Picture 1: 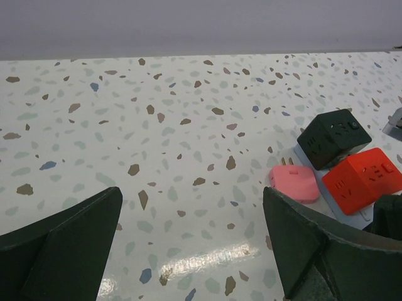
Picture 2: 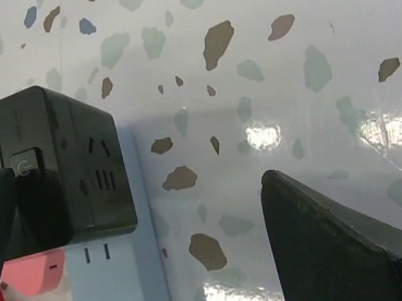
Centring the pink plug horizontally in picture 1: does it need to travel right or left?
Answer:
left
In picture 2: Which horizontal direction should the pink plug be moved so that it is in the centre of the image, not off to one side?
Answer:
right
